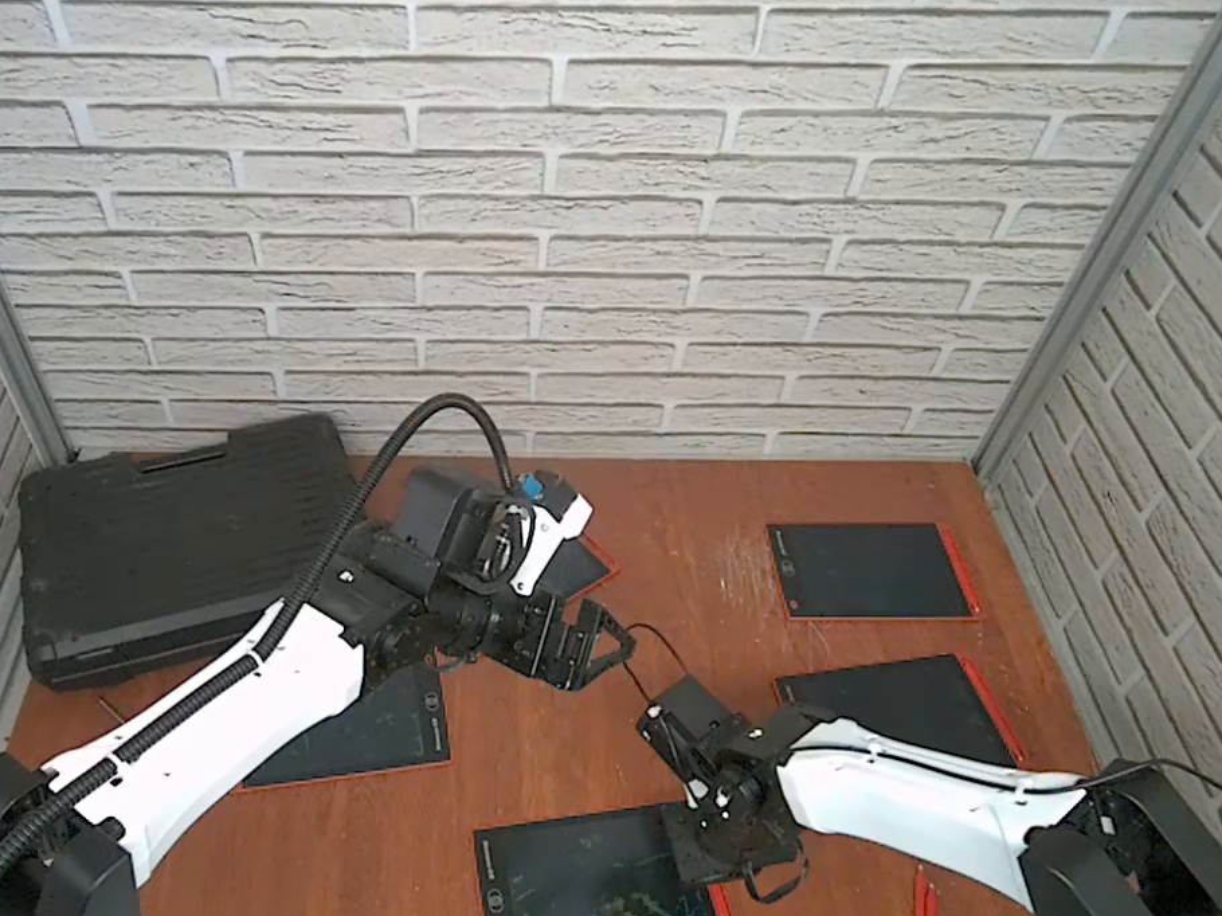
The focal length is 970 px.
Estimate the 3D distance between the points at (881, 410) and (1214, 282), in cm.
37.2
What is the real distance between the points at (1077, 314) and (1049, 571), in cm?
29.6
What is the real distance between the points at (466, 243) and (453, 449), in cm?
30.0
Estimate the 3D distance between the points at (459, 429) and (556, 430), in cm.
12.4
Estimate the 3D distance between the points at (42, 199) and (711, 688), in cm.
86.0
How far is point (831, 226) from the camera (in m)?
1.02
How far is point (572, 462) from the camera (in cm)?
124.1
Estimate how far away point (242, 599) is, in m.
1.00
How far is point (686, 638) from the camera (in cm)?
107.2
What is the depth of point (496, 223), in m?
1.02
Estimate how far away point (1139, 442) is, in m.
0.99
